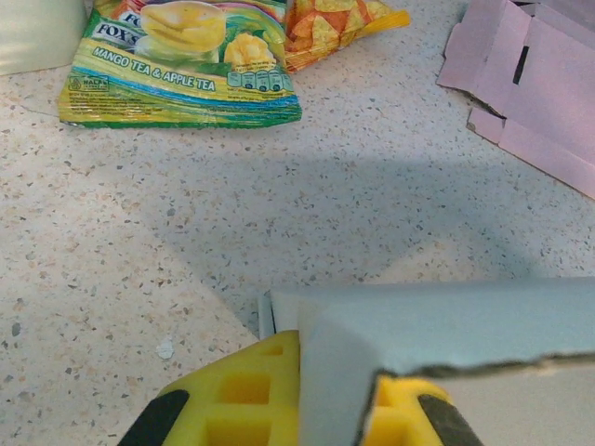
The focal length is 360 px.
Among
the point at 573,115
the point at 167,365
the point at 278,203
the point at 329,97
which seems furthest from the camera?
the point at 573,115

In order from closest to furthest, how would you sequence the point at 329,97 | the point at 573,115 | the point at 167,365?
the point at 167,365
the point at 329,97
the point at 573,115

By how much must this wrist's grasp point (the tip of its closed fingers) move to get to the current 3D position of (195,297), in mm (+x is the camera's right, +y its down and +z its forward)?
(-52, 4, 89)

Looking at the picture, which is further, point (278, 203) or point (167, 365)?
point (278, 203)

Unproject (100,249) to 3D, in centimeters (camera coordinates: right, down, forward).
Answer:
(-9.8, 1.3, 17.9)

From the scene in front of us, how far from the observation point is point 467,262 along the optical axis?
0.770 ft

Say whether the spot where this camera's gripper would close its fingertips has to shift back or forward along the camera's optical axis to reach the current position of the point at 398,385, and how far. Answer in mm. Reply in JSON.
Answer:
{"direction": "back", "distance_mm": 28}

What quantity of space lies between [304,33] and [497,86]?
0.17 meters

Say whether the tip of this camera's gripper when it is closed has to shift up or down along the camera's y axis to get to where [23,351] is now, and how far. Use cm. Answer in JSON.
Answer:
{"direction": "down", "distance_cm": 2.1}

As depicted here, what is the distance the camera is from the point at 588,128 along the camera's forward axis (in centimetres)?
31.3

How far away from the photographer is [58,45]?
0.20m

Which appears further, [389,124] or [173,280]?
[389,124]

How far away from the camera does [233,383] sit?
0.231ft

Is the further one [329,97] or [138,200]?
[329,97]

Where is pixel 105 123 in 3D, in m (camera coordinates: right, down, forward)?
(-0.109, -0.056, 0.204)

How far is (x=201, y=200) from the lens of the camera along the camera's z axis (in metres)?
0.20

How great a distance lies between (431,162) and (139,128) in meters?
0.20

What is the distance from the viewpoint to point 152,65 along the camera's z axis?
201 millimetres

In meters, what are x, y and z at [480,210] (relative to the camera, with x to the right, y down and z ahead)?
(0.130, -0.009, 0.257)

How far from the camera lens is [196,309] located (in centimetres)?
17.9

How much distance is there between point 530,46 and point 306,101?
23.2 cm

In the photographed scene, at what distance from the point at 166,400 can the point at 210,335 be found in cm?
12.0

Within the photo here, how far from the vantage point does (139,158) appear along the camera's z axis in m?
0.20

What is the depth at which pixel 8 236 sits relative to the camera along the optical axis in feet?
0.56

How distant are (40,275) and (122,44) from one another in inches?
5.16

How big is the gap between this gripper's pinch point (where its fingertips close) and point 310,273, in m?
0.11

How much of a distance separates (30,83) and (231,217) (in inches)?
5.49
